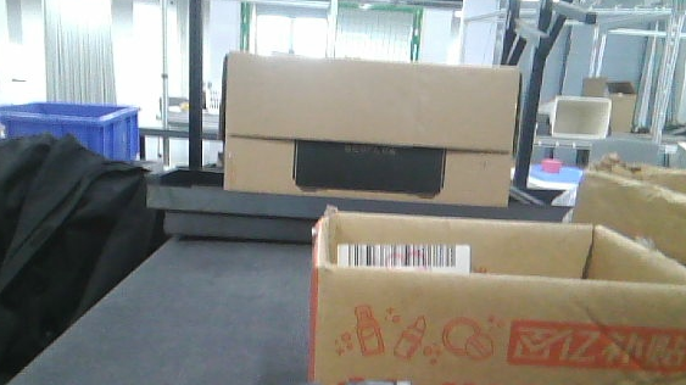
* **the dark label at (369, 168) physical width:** 3 in
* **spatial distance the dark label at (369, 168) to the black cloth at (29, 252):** 26 in
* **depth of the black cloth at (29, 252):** 45 in
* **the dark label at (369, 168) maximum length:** 9 in
